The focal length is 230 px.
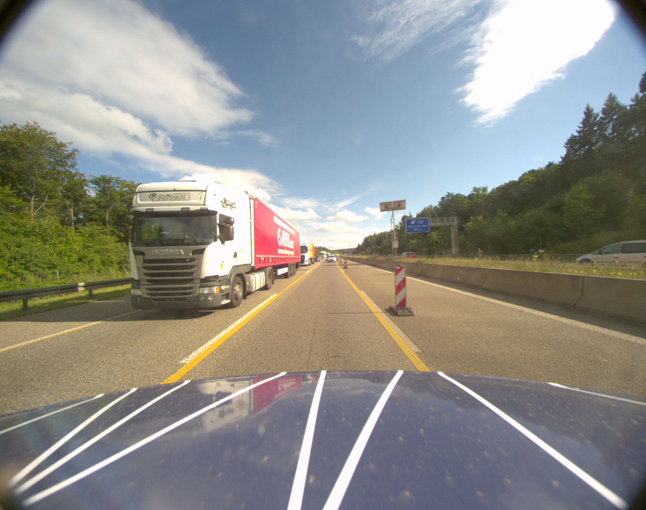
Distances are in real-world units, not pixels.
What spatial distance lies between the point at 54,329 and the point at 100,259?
17.1 meters

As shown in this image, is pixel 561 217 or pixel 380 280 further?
pixel 561 217

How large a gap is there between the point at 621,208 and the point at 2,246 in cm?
5806

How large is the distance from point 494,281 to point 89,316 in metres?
13.9

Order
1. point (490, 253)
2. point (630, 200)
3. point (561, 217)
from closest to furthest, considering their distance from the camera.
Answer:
1. point (630, 200)
2. point (561, 217)
3. point (490, 253)

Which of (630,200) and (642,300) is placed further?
(630,200)

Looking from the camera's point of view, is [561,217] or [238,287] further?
[561,217]

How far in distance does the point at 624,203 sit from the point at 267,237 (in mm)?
44465

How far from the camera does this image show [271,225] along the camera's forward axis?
36.4 feet

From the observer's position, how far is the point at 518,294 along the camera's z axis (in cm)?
746

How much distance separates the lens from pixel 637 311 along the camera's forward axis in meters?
4.59

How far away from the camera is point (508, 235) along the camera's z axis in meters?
35.5

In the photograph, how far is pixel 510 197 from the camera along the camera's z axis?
7087cm

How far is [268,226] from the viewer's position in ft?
34.5

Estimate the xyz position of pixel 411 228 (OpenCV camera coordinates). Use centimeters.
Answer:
(1830, -596, 4748)

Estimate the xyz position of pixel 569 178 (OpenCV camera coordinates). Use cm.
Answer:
(5915, -1906, 5476)

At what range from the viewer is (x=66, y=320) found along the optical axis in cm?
656

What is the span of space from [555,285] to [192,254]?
32.5 ft

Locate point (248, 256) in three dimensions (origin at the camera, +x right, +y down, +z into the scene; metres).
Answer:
(-2.68, -0.04, 8.04)

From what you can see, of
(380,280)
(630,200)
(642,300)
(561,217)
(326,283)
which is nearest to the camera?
(642,300)

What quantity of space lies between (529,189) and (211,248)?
297ft

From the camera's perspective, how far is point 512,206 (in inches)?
2689

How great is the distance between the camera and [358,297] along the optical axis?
28.9ft
